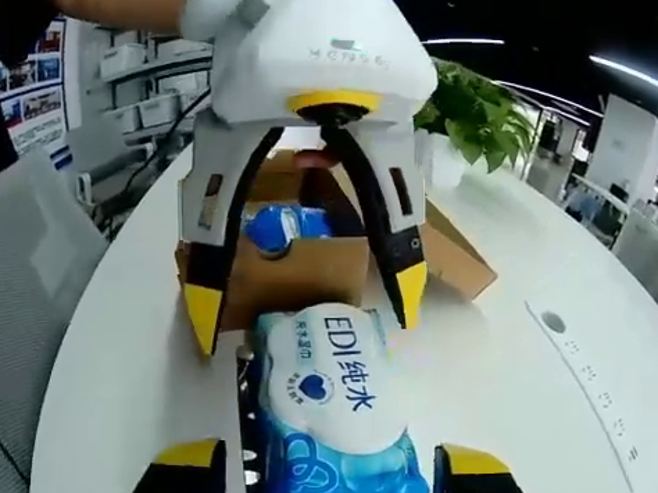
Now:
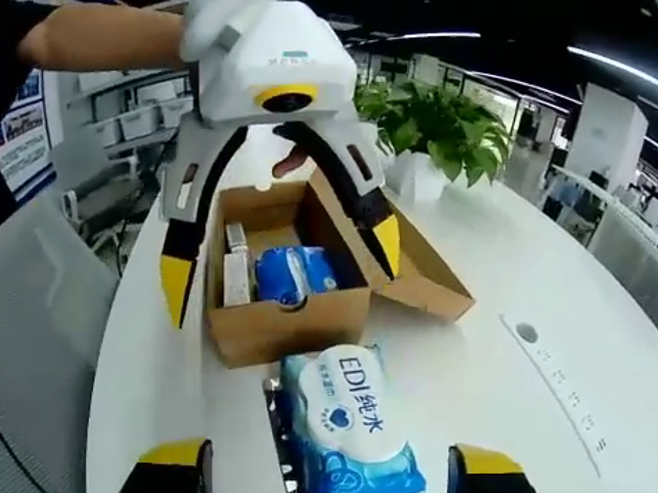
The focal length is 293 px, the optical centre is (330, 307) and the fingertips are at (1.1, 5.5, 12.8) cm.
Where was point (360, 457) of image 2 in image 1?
[337, 444]
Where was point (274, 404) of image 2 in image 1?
[246, 379]
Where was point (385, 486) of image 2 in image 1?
[372, 490]
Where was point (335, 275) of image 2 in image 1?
[333, 233]
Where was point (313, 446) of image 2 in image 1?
[275, 424]
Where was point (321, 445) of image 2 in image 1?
[284, 421]
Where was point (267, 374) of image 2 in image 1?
[242, 340]
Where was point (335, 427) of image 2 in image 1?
[305, 397]
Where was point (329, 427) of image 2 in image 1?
[297, 397]
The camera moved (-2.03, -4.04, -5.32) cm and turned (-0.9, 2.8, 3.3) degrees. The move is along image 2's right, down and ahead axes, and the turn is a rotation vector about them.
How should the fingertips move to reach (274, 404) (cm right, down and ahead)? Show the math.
In image 1: (246, 379)
Lens distortion: small
Corrected for the turn = (246, 379) rotated by (0.9, -2.8, -3.3) degrees = (235, 380)
Shift in x = 235 - 274 = -39 px
Pixels from centre = 235 - 330 = -95 px
Depth = (focal length * move right - pixels from centre * move ahead) / shift = (293 * (-2.03) - (-95) * (-5.32)) / (-39) = (-594.79 - 505.4) / (-39) = -1100.19 / (-39) = 28.2 cm
Right of the camera ≈ -5.7 cm
Down from the camera ≈ 9.8 cm
Offset = (right, down, depth) - fingertips = (-5.7, 9.8, 28.2) - (1.1, 5.5, 12.8) = (-6.8, 4.3, 15.4) cm
If I closed now, would that point be between the fingertips? no
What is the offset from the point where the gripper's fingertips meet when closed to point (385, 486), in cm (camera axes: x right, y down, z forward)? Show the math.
In image 1: (372, 490)
Lens distortion: too large to triangulate
Depth by eye ≈ 18.3 cm
Right of the camera ≈ 4.0 cm
Down from the camera ≈ 13.1 cm
Offset = (right, down, depth) - fingertips = (4.0, 13.1, 18.3) - (1.1, 5.5, 12.8) = (2.9, 7.6, 5.5) cm
If I closed now, would that point be between the fingertips? no
